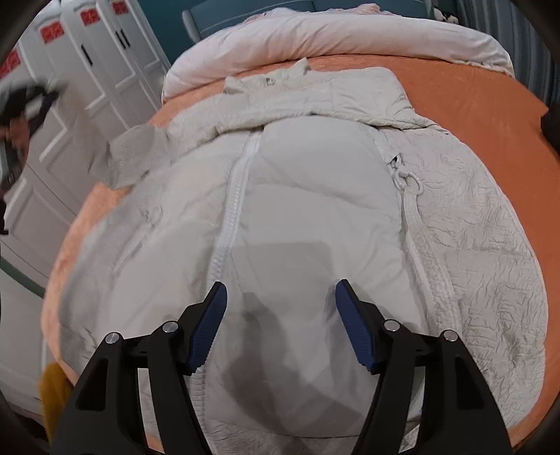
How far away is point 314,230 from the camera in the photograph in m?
0.152

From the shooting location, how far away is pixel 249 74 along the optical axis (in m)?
0.678

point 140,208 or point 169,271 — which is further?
point 140,208

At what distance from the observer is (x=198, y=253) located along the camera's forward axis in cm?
16.7

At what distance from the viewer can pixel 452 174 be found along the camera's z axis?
0.528ft

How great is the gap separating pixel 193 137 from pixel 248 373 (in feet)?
1.250

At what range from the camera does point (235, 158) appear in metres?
0.246

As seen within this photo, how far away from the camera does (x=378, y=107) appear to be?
0.884 feet

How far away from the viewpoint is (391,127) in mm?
239

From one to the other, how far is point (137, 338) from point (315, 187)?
6.36 inches

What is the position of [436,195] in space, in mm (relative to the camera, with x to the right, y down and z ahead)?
(139, -28, 150)

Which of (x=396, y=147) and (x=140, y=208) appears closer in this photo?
(x=396, y=147)

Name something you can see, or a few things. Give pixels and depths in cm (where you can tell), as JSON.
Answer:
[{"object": "lifted sleeve", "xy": [140, 154]}, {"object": "rolled white duvet", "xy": [333, 35]}, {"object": "large off-white padded zip coat", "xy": [308, 210], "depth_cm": 16.3}, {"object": "orange bed cover", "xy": [483, 98]}]

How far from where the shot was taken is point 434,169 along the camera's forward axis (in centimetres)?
17.0

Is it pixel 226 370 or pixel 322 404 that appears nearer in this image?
pixel 322 404

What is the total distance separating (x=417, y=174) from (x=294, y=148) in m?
0.129

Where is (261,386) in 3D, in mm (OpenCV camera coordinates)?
(-9, 92, 100)

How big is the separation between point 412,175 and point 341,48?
702 mm
